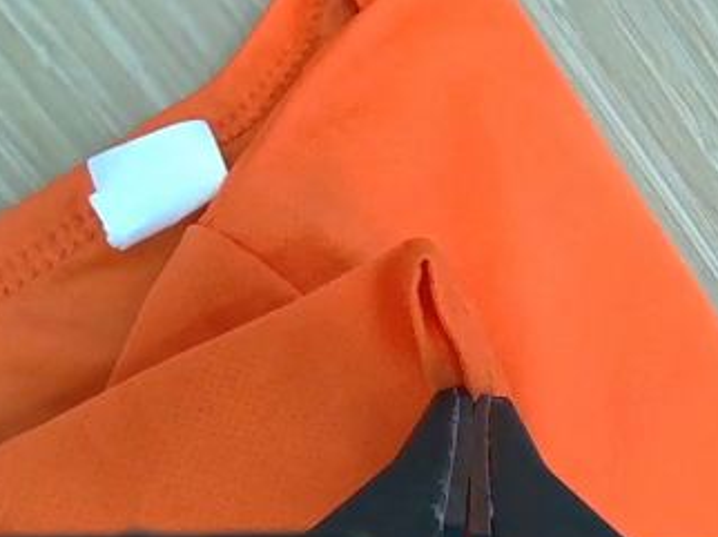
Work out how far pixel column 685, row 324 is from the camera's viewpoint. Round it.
22cm
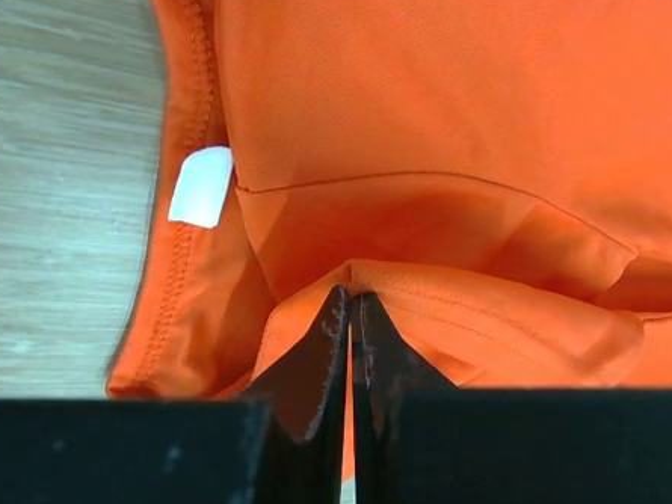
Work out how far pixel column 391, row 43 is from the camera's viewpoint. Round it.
18cm
